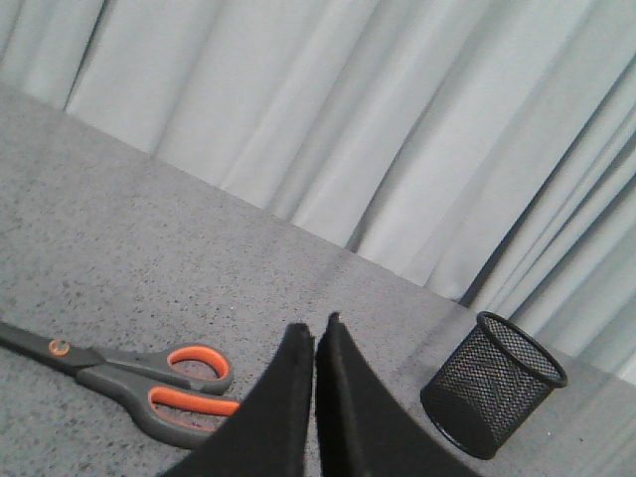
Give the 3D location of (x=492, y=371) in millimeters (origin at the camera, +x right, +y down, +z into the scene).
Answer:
(143, 125, 406)

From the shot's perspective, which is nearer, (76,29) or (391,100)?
(76,29)

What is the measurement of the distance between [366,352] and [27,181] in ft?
1.098

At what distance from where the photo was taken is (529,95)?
0.632m

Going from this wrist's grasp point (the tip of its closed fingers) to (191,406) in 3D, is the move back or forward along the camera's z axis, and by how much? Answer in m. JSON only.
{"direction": "forward", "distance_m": 0.173}

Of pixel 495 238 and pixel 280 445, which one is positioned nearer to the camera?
pixel 280 445

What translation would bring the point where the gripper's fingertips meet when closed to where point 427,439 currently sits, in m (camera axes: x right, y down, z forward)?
(0.016, -0.002, -0.046)

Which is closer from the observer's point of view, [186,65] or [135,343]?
[135,343]

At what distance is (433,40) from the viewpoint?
579 mm

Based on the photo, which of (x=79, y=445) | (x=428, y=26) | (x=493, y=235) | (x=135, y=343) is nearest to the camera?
(x=79, y=445)

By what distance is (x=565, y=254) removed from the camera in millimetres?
833

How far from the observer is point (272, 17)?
56.3 cm

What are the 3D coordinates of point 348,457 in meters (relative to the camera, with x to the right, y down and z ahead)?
(0.004, 0.032, 0.065)

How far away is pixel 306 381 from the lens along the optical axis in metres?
0.086

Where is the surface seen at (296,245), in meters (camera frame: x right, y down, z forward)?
(-0.028, 0.034, 0.612)

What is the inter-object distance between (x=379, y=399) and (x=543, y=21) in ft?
2.114

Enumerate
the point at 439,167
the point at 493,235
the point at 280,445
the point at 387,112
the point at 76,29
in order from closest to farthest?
the point at 280,445
the point at 76,29
the point at 387,112
the point at 439,167
the point at 493,235

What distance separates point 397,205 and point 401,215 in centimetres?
1.7

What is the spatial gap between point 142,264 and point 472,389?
0.292 m

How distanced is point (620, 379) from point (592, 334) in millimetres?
158

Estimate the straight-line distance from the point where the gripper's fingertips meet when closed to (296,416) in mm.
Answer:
42

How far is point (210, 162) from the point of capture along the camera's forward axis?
61.6 centimetres

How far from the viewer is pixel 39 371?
25.9 centimetres

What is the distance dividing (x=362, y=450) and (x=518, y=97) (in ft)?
2.118

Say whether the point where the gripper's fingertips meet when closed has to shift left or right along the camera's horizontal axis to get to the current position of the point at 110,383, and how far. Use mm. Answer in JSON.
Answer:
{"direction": "left", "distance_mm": 112}

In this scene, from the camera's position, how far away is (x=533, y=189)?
750 millimetres

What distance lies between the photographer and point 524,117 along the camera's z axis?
702 millimetres
